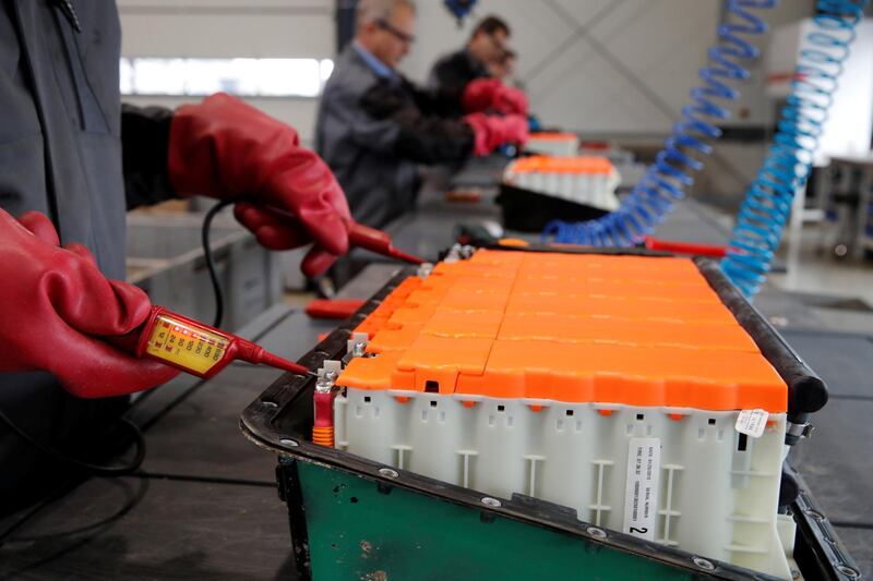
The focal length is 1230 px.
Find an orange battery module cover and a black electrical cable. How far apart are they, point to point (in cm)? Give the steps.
Orange battery module cover: pixel (567, 335), depth ≈ 105.0 cm
Black electrical cable: pixel (212, 262), depth ≈ 144.8 cm
Offset across the image ≈ 38.5 cm
Depth offset = 144.8 - 105.0 = 39.8 cm
Distance = √(offset across the image² + depth offset²) = √(38.5² + 39.8²) = 55.4 cm
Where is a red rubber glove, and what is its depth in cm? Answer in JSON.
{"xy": [260, 176], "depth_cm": 139.8}
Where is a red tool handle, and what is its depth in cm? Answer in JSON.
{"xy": [365, 239], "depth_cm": 143.0}
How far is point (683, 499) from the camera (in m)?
0.99
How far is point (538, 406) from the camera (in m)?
0.98
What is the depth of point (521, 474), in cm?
100.0
